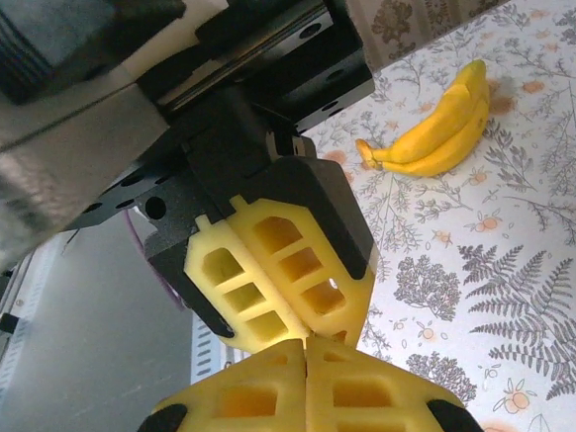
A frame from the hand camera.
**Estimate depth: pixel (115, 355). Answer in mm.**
Looks like 512 mm.

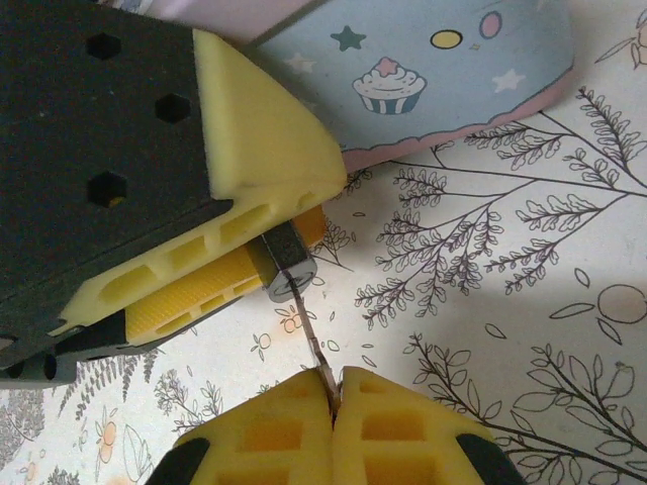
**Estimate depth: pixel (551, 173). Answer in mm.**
Looks like 104 mm.

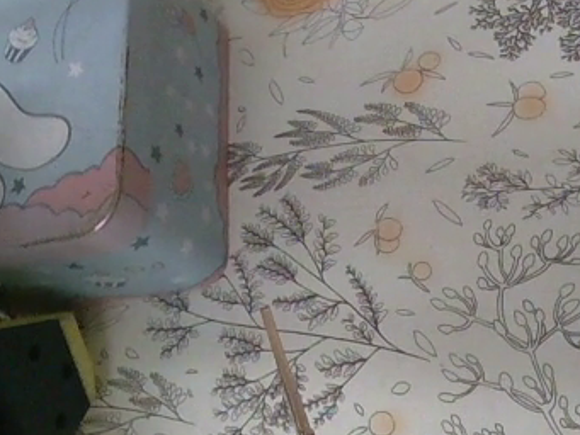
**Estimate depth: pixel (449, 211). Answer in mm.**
Looks like 236 mm.

